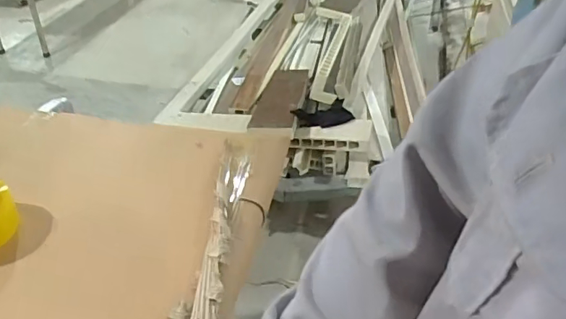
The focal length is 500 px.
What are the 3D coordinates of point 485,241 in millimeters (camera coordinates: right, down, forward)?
(101, 41, 264)

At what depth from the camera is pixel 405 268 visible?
332mm

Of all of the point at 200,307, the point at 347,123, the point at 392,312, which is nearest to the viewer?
the point at 392,312

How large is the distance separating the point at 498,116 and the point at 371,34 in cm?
224.6

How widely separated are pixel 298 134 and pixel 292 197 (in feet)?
0.648

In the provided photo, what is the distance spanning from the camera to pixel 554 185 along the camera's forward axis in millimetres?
202

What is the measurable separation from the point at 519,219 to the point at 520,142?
0.108 ft

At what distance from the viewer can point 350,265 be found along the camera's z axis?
1.179 ft

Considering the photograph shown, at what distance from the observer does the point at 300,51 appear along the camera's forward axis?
7.560ft

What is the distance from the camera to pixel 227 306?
55.8 centimetres

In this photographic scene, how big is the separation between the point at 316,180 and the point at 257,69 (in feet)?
2.100

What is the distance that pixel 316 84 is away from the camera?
1806mm

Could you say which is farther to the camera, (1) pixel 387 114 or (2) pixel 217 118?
(1) pixel 387 114

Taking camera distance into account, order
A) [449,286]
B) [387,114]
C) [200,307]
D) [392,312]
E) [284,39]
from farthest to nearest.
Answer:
[284,39], [387,114], [200,307], [392,312], [449,286]

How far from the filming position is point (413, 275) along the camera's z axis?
1.093ft

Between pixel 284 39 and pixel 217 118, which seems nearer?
pixel 217 118

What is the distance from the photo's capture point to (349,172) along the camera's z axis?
1.641 meters

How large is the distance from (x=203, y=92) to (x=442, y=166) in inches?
73.75

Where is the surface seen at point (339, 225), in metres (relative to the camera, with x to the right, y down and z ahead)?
(0.041, 0.049, 0.377)

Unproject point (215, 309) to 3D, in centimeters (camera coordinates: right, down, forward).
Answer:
(-7.4, 16.5, 54.2)

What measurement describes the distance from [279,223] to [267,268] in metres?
0.177

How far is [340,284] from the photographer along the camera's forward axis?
360mm

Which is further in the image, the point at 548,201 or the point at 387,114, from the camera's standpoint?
the point at 387,114
